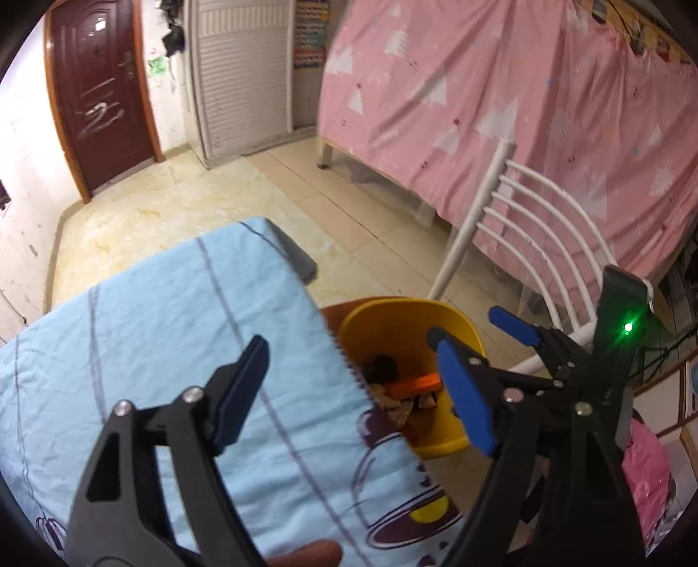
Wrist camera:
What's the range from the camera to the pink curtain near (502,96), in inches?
32.1
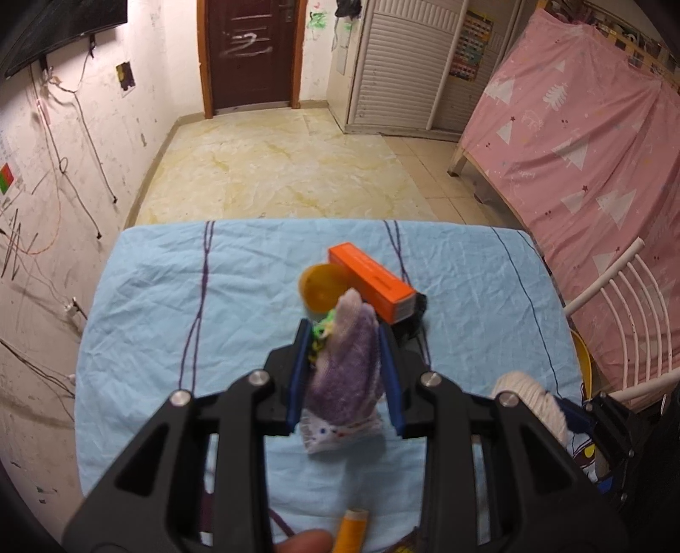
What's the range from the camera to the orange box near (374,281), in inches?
7.9
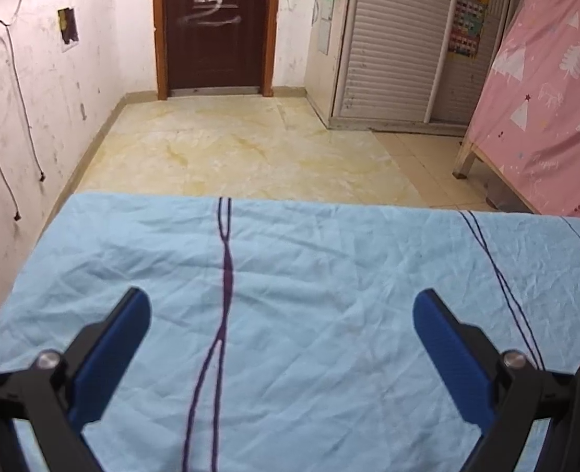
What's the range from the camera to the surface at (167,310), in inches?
6.6
